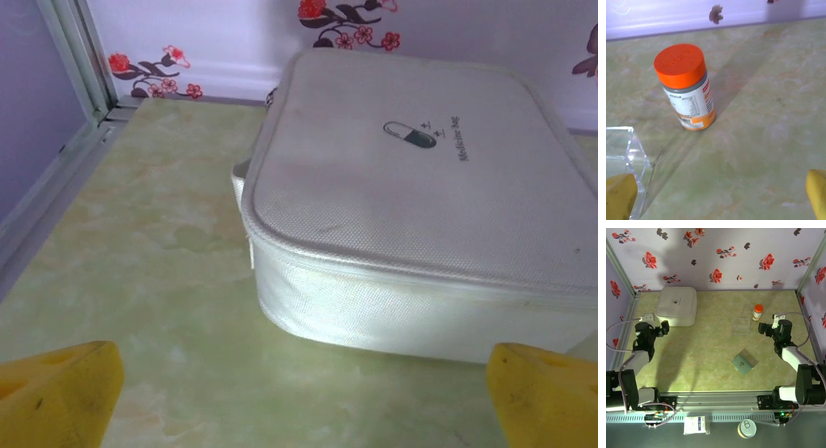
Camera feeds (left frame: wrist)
**Question:** How far does the hand need to go straight ahead to be even with the big white rounded box at [420, 205] (cm)?
**Answer:** 12.2 cm

**Question:** Left or right of the gripper: the big white rounded box at [420, 205]?
**Answer:** right

